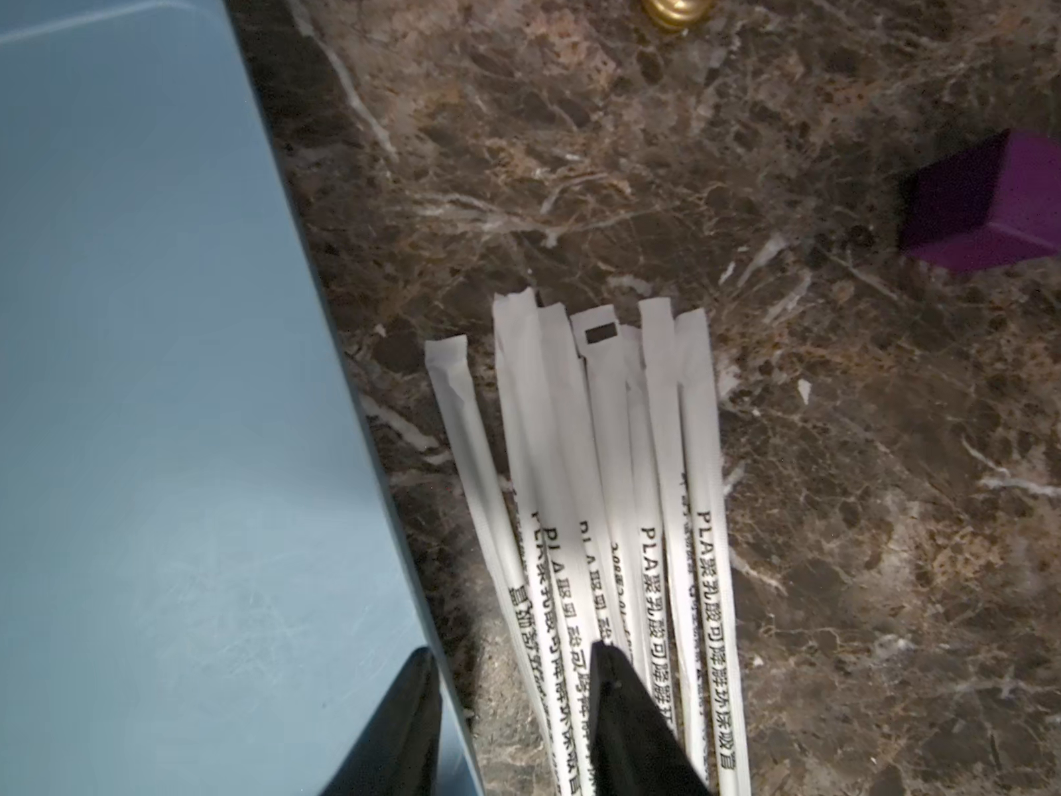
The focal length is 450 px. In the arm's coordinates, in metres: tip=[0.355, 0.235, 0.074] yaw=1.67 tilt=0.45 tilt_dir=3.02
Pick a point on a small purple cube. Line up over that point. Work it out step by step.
Small purple cube: at (998, 201)
Where the gripper would land: (495, 562)
Error right in the image ≈ 0.151 m
Error up in the image ≈ 0.110 m
Image right, in the arm's axes = (cos(yaw), sin(yaw)) = (cos(1.67), sin(1.67)) = (-0.099, 0.995)
Image up, in the arm's axes = (-sin(yaw), cos(yaw)) = (-0.995, -0.099)
Move = error right * image right + error up * image up = 0.151 * (-0.099, 0.995) + 0.110 * (-0.995, -0.099) = (-0.124, 0.139) m
New position = tip + move = (0.355, 0.235) + (-0.124, 0.139) = (0.231, 0.374) m
Distance to move = sqrt((-0.124)^2 + 0.139^2) = 0.186 m
Lined up already (within 0.02 m)? 0.186 >= 0.02, so no
